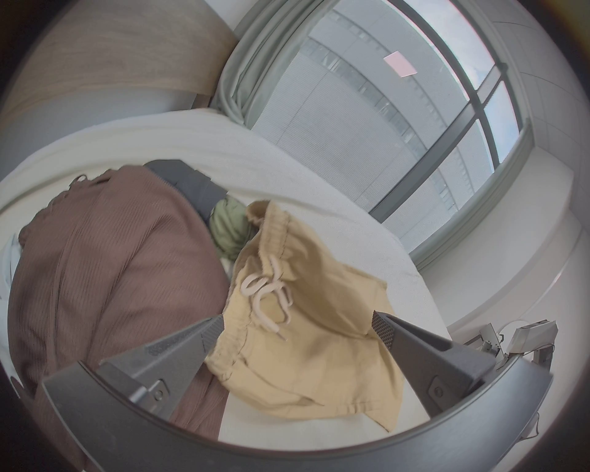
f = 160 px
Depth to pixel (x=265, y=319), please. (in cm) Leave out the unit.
17.3
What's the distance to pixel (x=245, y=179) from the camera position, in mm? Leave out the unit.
402
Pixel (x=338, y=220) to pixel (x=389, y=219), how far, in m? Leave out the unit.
1.041
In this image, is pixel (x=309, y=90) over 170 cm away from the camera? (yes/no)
No.
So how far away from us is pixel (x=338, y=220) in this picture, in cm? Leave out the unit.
63.8
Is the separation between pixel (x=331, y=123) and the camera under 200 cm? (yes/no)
Yes.
